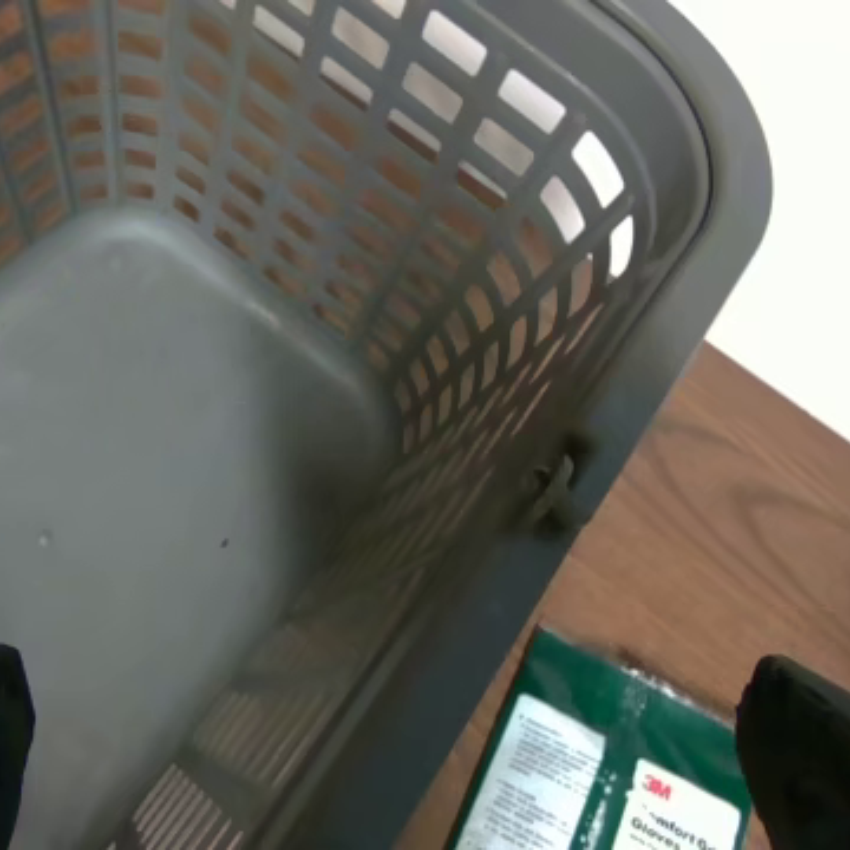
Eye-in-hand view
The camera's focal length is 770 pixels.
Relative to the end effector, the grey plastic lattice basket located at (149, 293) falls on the left.
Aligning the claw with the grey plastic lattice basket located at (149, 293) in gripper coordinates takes 6 in left and 2 in down.
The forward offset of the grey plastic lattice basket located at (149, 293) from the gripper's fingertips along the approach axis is 15 in.
